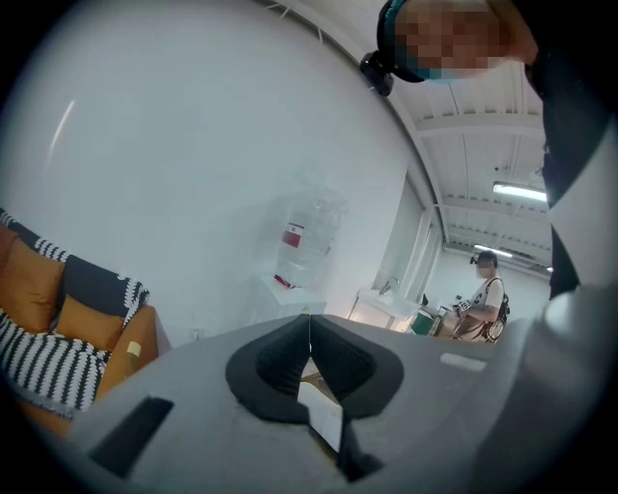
Input: Which has the larger distance to the camera, the spot at pixel (432, 304) or the spot at pixel (284, 153)?
Output: spot at pixel (432, 304)
Input: 2 m — is the spot at pixel (344, 310) closer than that to the camera?
Output: yes
Input: Depth to the spot at pixel (428, 156), please. In m, please. A rough figure will do.
Output: 1.52
